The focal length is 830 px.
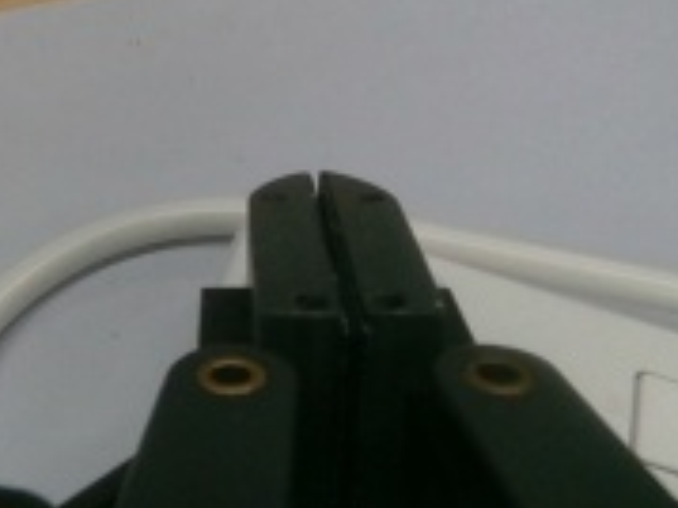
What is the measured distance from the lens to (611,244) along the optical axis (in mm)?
170

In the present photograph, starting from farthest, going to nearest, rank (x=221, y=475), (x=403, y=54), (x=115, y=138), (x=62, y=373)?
(x=403, y=54) → (x=115, y=138) → (x=62, y=373) → (x=221, y=475)

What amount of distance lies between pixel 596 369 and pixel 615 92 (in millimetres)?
89

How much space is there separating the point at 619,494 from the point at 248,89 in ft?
0.442

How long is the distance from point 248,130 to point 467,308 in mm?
78

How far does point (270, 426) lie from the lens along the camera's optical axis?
6.4 centimetres

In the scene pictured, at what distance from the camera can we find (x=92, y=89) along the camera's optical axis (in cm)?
17.3

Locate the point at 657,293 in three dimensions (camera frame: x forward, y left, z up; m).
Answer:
(0.147, -0.053, -0.006)

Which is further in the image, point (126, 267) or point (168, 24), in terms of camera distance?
point (168, 24)

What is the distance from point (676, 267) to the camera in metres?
0.169

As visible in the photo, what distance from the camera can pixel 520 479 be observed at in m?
0.062

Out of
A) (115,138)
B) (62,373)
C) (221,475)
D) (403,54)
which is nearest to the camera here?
(221,475)

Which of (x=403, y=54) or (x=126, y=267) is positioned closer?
(x=126, y=267)

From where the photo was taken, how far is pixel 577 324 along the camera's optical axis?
130 mm

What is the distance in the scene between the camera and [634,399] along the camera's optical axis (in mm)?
125

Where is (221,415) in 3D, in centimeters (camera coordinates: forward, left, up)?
(6.5, 0.9, -1.3)

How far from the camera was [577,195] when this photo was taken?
0.575 feet

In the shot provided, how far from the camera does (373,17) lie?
0.641 feet

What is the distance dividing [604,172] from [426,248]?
5.0 centimetres

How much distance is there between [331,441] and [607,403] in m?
0.057

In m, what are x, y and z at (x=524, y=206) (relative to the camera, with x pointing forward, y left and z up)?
(0.172, -0.037, 0.010)

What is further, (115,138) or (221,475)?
(115,138)
